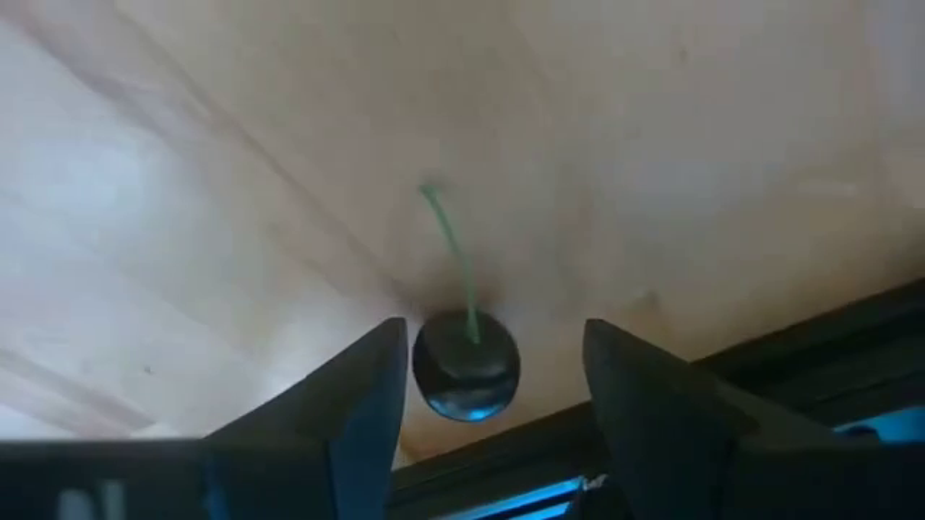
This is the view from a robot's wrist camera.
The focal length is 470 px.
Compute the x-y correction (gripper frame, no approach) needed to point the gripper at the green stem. left: 1.7 centimeters / up: 3.7 centimeters
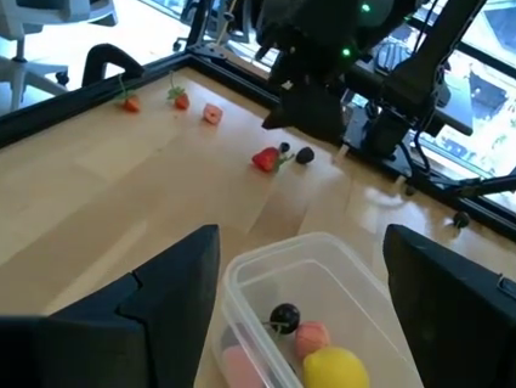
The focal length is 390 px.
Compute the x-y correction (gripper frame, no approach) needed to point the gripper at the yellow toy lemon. right: 3.9 centimeters / down: 17.5 centimeters
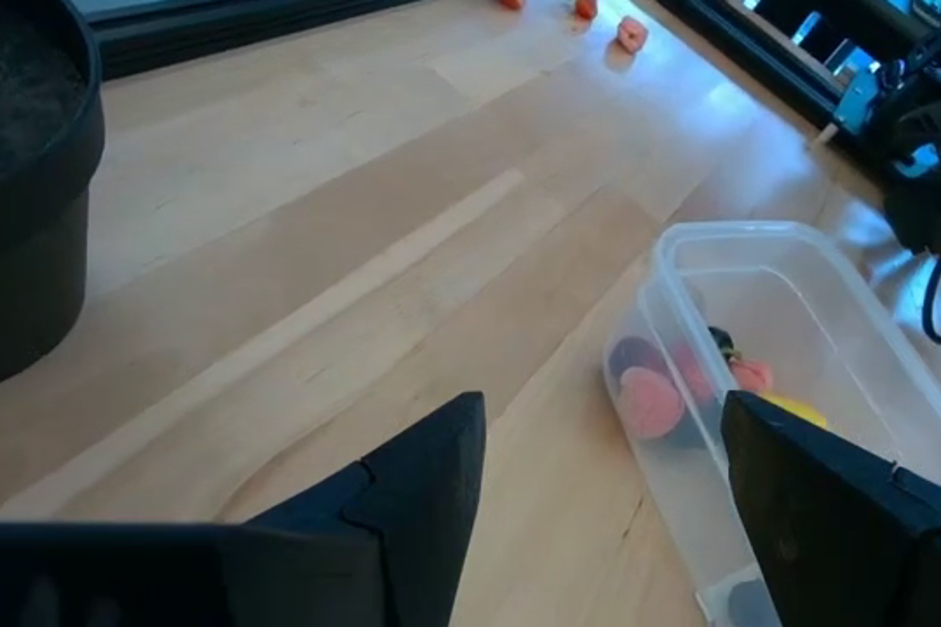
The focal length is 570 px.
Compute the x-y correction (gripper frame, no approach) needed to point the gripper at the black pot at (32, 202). left: 13.2 centimeters / up: 3.6 centimeters
